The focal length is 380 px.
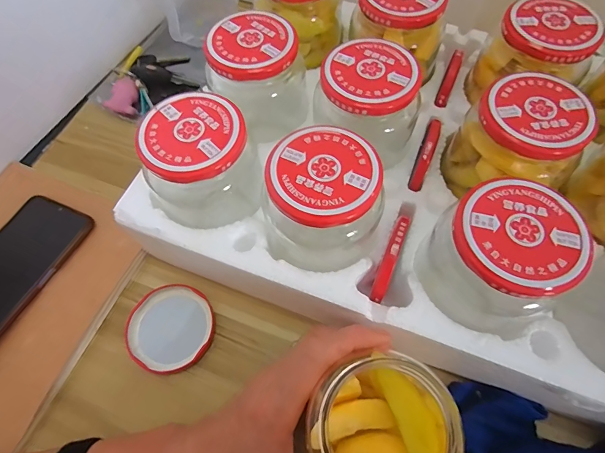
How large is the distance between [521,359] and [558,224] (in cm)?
8.6

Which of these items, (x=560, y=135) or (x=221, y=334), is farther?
(x=221, y=334)

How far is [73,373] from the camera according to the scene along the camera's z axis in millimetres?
308

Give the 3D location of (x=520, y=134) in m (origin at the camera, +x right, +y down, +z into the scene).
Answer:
(0.139, -0.058, 0.240)

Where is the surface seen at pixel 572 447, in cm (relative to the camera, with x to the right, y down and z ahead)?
(18.5, 15.1, 25.9)

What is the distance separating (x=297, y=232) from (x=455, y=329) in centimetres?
12.1

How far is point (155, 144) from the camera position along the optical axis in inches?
9.56

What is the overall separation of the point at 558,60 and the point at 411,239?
169 mm

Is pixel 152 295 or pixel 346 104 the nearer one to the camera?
pixel 346 104

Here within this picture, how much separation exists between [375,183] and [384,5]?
0.563ft

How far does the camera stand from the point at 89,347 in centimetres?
31.8

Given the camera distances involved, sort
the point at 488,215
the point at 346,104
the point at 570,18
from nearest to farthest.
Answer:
the point at 488,215
the point at 346,104
the point at 570,18

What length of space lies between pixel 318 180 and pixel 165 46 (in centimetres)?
37.7

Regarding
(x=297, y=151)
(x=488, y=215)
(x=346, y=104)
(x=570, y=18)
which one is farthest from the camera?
(x=570, y=18)

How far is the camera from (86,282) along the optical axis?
0.34 m

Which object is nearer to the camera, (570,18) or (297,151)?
(297,151)

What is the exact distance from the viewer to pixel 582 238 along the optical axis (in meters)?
0.20

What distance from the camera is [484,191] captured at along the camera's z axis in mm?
219

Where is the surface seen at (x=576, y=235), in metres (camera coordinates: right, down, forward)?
(0.148, 0.005, 0.204)

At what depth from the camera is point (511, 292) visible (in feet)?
0.65

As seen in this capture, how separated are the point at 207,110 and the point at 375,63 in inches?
4.87

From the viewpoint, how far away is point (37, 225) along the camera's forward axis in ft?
1.16

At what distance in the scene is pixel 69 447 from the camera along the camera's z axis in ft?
0.83
